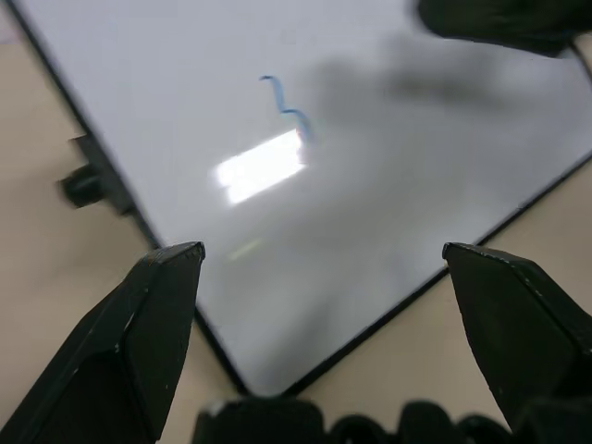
From the look of it, the point at x=419, y=325 is 169 mm from the camera.
Of the point at x=113, y=387 and the point at x=216, y=121, the one sitting further away is the point at x=216, y=121.
The point at x=193, y=60 lies at roughly 159 mm from the camera.
Measured in 3D, the distance from the point at x=419, y=325 to the point at x=113, y=387 is 141 mm.
The estimated depth of the point at x=227, y=315 from the camera is 150 mm.
The point at x=182, y=57 is at a depth of 158 mm.
